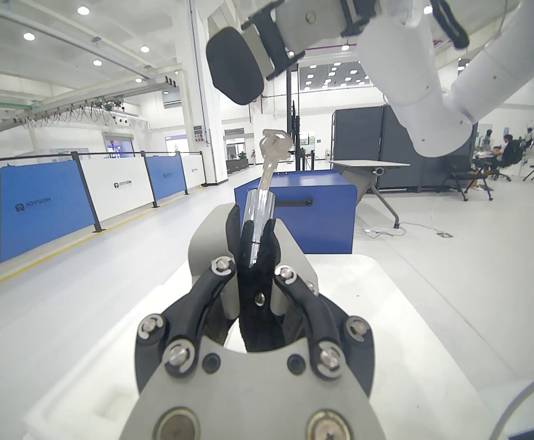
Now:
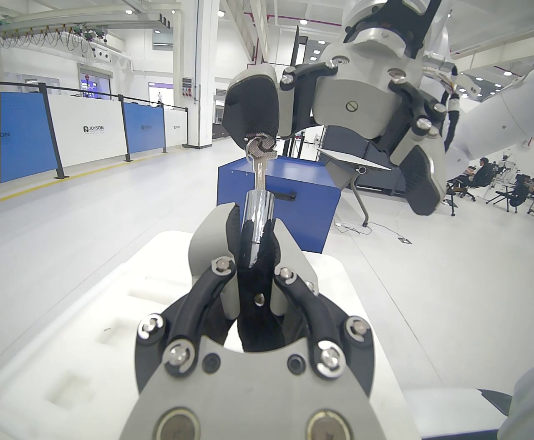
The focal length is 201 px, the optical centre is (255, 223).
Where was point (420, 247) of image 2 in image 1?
[461, 239]
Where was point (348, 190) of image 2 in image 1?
[371, 195]
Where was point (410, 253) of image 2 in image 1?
[452, 246]
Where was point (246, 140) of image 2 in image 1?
moved
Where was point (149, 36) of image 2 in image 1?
[160, 97]
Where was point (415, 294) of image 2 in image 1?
[470, 289]
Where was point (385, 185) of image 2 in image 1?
[409, 182]
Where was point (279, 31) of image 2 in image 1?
hidden
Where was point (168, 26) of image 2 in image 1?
[174, 85]
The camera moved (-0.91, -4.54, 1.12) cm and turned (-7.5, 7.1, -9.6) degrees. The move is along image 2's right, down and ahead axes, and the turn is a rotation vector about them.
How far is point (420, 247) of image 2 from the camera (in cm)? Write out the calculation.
Match in image 1: (461, 239)
Lens distortion: too large to triangulate
Estimated depth ≈ 221.6 cm
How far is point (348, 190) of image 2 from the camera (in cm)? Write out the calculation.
Match in image 1: (371, 195)
Lens distortion: small
With the camera's turn undone = (371, 195) rotated by (7.5, -7.1, 9.6) degrees = (347, 187)
Disparity in y = 187 − 190 = -3 px, too small to triangulate
Estimated depth ≈ 404.4 cm
